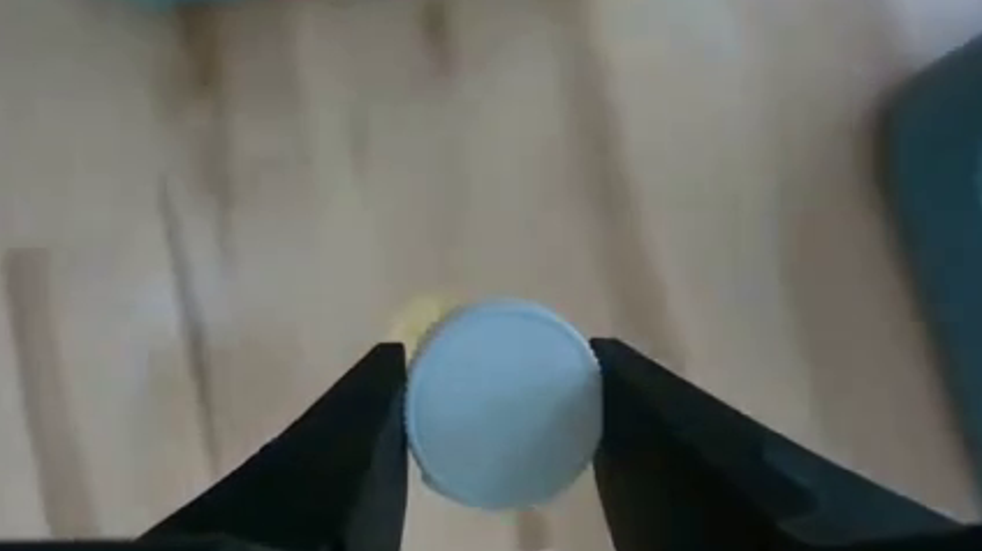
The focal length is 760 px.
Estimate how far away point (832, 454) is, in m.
0.22
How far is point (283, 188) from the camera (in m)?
0.20
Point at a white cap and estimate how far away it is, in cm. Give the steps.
Pixel: (503, 403)
Opposite edges: (503, 299), (503, 508)
Size in the image = 508 - 299 = 209 px
Actual size ≈ 2.6 cm
Depth = focal length · actual size / size in the image = 760 · 2.6 / 209 = 9.5 cm
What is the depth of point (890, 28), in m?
0.23
